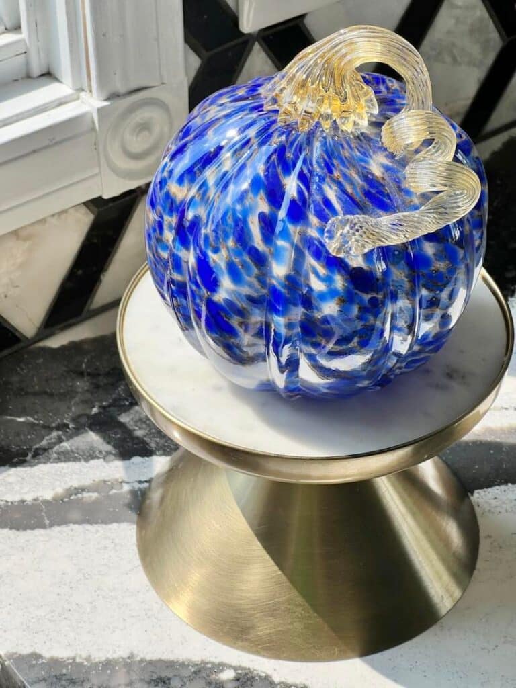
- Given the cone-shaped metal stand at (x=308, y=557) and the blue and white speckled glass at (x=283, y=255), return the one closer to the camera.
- The blue and white speckled glass
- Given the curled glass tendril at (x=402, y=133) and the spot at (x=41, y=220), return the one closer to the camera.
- The curled glass tendril at (x=402, y=133)
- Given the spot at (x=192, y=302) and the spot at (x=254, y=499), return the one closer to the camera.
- The spot at (x=192, y=302)
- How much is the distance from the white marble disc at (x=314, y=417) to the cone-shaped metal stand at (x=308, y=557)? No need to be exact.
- 12 centimeters
